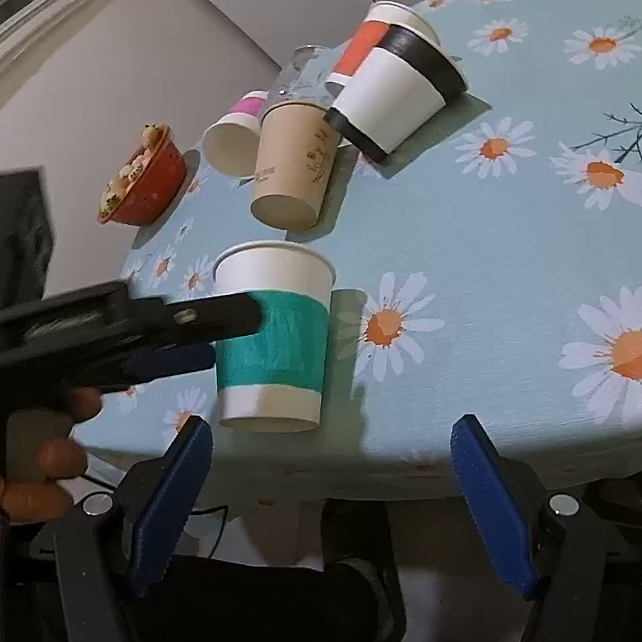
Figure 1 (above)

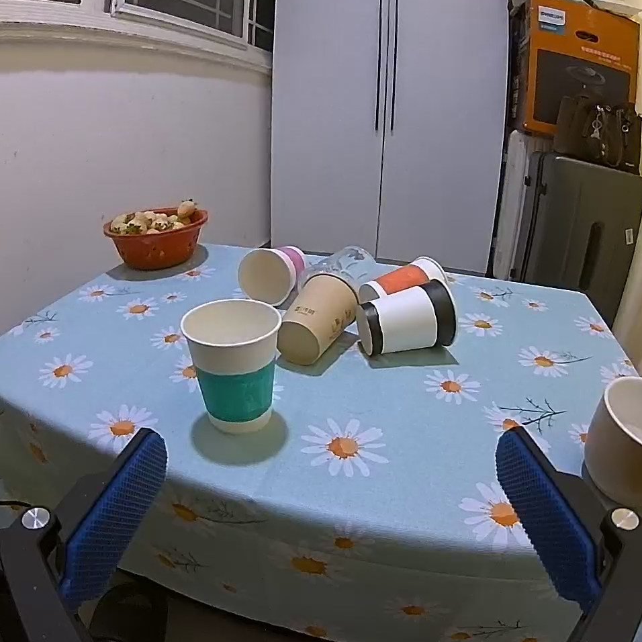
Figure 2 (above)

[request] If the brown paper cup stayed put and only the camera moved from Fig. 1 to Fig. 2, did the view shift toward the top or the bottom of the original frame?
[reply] the top
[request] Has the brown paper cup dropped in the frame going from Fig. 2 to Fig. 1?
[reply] no
